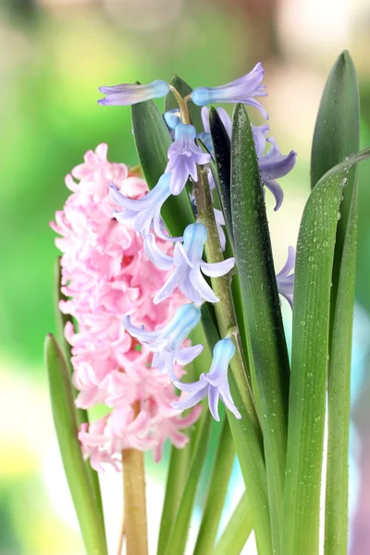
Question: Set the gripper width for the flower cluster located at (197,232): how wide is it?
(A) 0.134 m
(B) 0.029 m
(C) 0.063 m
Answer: (C) 0.063 m

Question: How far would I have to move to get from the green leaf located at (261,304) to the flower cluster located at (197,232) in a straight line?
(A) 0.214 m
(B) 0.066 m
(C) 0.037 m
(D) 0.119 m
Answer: (C) 0.037 m

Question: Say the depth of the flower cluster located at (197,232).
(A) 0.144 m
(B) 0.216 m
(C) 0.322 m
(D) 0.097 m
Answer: (C) 0.322 m

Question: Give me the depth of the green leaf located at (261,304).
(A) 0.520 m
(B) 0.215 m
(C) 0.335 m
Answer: (C) 0.335 m

